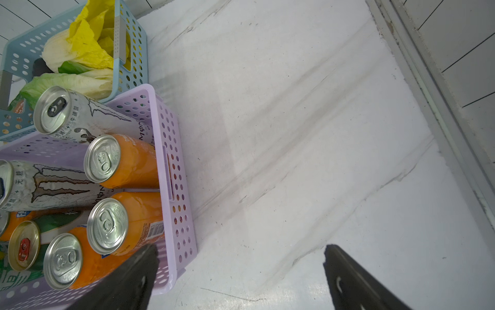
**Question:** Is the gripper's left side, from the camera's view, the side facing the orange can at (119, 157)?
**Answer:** Yes.

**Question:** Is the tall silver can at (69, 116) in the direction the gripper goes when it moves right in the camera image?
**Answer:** No.

